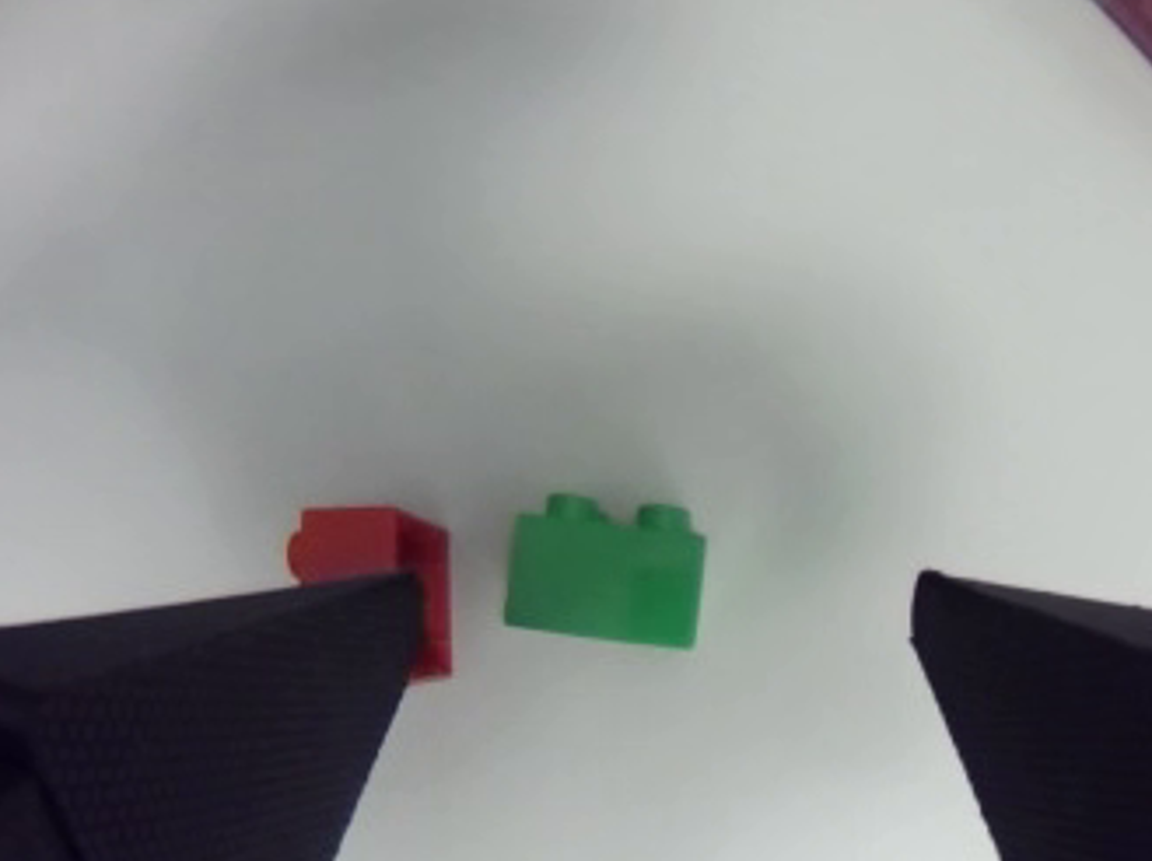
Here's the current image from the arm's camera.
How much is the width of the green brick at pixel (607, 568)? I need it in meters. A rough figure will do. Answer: 0.02 meters
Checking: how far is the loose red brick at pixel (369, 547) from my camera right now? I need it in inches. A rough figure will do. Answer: 5 inches
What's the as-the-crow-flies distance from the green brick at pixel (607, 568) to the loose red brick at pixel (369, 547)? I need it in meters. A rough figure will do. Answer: 0.04 meters
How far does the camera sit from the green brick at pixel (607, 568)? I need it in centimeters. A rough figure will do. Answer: 13 centimeters
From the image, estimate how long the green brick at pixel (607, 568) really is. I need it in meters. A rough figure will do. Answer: 0.03 meters
